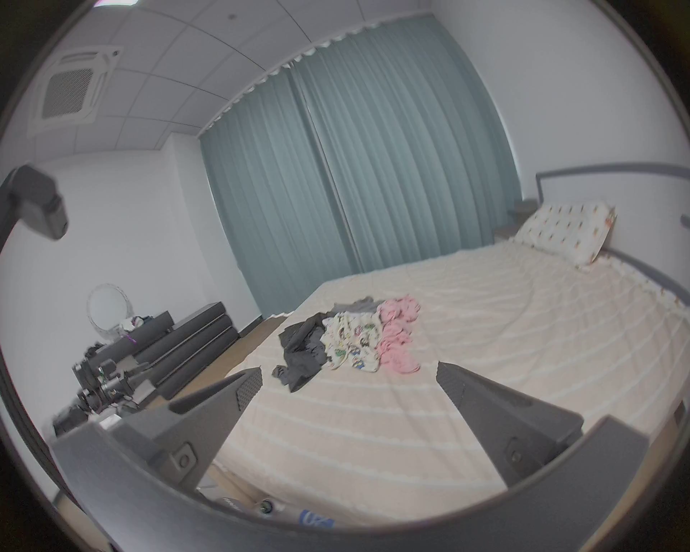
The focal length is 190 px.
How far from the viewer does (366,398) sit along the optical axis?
1.451 ft

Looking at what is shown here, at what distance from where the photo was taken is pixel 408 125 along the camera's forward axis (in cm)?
127.7

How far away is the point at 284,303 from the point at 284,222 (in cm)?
102.5

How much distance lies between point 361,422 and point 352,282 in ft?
3.75

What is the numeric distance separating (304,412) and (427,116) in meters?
2.08

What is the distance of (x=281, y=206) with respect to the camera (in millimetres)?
1880

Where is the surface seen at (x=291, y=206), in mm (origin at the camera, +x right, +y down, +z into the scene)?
(-556, -730, 1846)

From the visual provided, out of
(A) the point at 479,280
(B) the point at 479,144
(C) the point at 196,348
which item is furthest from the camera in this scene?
(C) the point at 196,348

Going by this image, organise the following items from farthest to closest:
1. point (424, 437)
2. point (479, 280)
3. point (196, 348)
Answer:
point (196, 348) > point (479, 280) > point (424, 437)

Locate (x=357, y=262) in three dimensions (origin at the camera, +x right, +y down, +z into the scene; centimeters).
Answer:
(13.2, -13.3, 184.0)

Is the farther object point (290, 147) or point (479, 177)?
point (290, 147)

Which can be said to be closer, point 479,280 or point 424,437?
point 424,437

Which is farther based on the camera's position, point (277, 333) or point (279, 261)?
point (279, 261)

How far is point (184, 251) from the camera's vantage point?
195.5 cm

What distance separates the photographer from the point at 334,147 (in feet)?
4.98

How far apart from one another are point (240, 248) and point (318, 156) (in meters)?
1.53

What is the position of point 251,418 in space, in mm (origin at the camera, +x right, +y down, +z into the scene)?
(-291, 443, 456)

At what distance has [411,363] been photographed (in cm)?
49.6

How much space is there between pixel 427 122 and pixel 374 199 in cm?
84.5

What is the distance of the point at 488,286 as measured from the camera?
712mm

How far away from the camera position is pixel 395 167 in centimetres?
144.2

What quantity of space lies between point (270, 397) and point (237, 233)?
2222 millimetres

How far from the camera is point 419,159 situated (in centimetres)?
136.0
